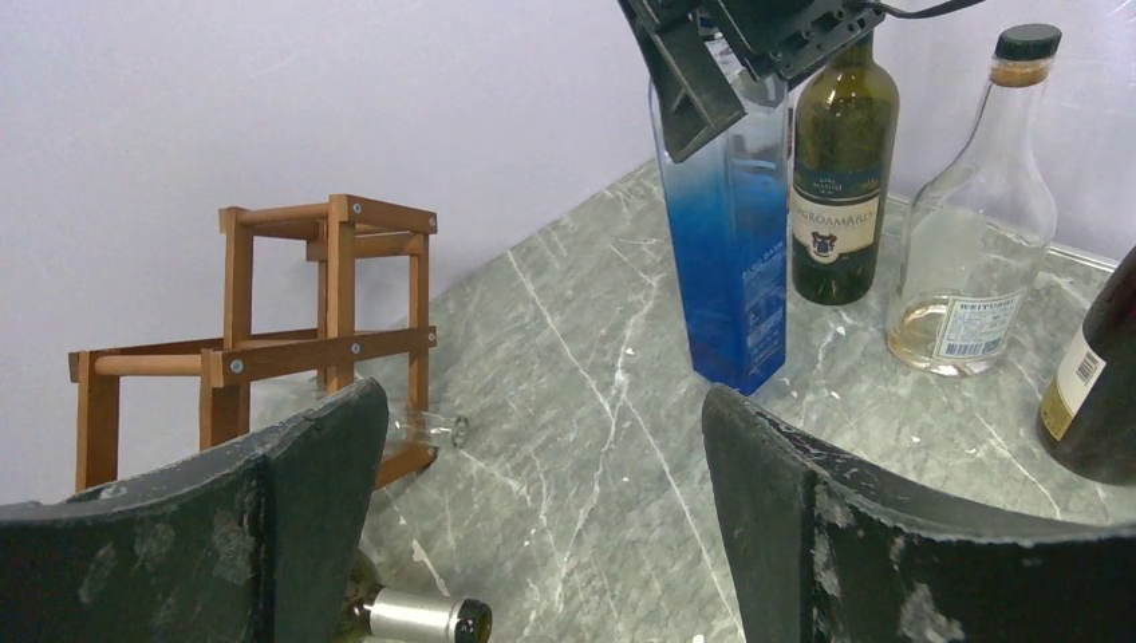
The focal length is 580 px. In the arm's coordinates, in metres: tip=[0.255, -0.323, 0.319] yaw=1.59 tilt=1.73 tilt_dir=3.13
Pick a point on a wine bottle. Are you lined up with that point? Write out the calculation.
Wine bottle: at (1087, 415)
Where the gripper would land if lowered vertically: below the image
Error right in the image ≈ 0.288 m
Error up in the image ≈ 0.136 m
Image right, in the arm's axes = (cos(yaw), sin(yaw)) = (cos(1.59), sin(1.59)) = (-0.019, 1.000)
Image up, in the arm's axes = (-sin(yaw), cos(yaw)) = (-1.000, -0.019)
Move = error right * image right + error up * image up = 0.288 * (-0.019, 1.000) + 0.136 * (-1.000, -0.019) = (-0.141, 0.285) m
New position = tip + move = (0.255, -0.323) + (-0.141, 0.285) = (0.114, -0.038) m
Length of the move = sqrt((-0.141)^2 + 0.285^2) = 0.318 m
Lined up (within 0.02 m)? 0.318 >= 0.02, so no
